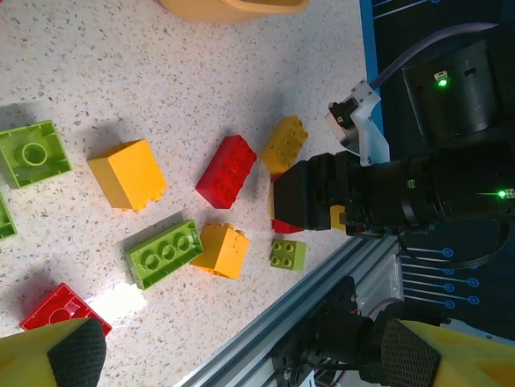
Would shifting the gripper slightly leftward, as seen by the camera, bring it nearer to the yellow lego seen at (128,174)?
Answer: yes
If a spotlight sweeping sideways lit the yellow lego seen at (128,174) first and then the red lego seen at (228,170), which way was it moving, right or left?
Answer: right
